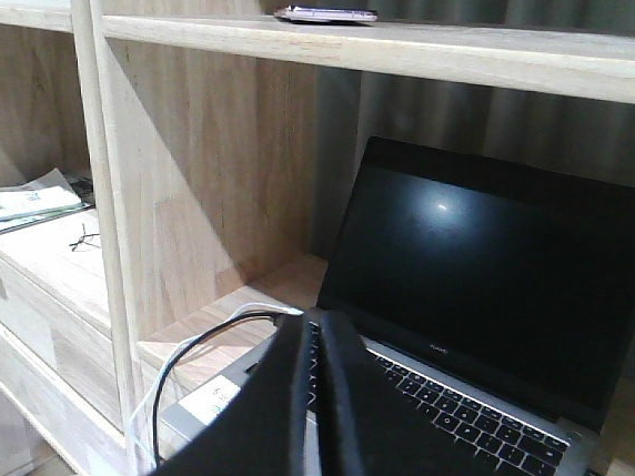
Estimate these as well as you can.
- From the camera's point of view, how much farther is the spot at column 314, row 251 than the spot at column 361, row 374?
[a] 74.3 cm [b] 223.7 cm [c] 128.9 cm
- a
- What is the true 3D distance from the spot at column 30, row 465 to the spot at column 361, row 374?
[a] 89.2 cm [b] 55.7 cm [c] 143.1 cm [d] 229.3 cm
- c
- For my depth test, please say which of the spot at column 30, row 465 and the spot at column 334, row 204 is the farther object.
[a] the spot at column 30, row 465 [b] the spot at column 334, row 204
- a
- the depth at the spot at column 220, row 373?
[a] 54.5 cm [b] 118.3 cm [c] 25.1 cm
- a
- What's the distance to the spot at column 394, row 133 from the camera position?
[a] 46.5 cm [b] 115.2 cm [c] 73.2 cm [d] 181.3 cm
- c
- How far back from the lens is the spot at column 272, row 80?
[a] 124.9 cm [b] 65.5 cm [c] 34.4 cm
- b
